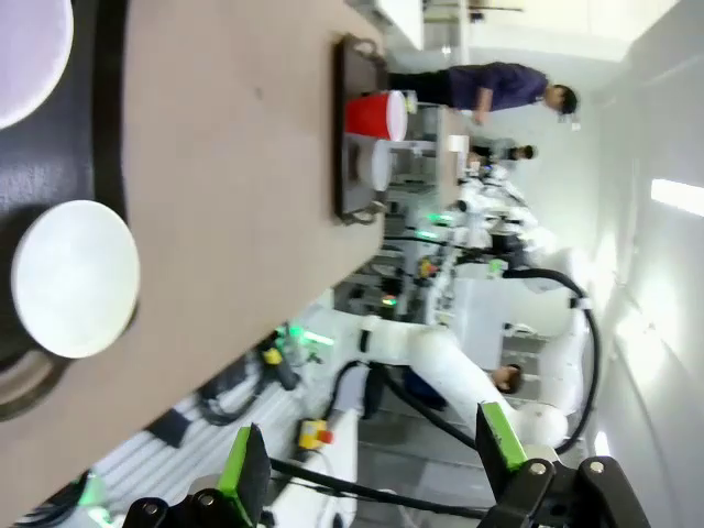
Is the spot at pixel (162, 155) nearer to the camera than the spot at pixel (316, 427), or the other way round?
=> the spot at pixel (162, 155)
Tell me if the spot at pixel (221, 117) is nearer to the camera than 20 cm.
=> no
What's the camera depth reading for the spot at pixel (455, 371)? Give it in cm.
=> roughly 86.8 cm
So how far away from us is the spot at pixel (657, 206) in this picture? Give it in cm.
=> roughly 254.8 cm
